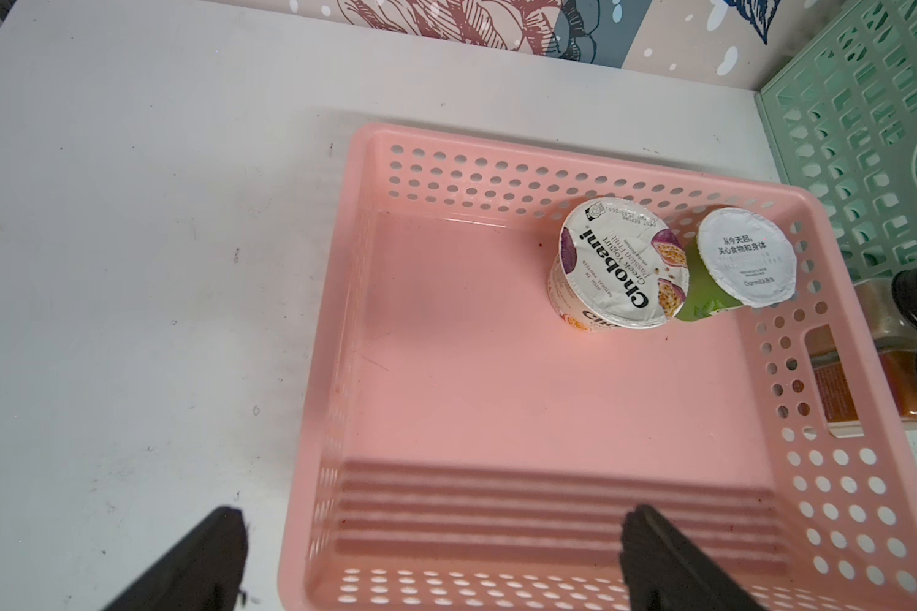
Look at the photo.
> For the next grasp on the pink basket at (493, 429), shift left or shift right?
right
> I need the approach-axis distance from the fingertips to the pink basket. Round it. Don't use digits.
fifteen centimetres
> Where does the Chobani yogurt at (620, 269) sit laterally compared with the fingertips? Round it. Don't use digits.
right by thirteen centimetres
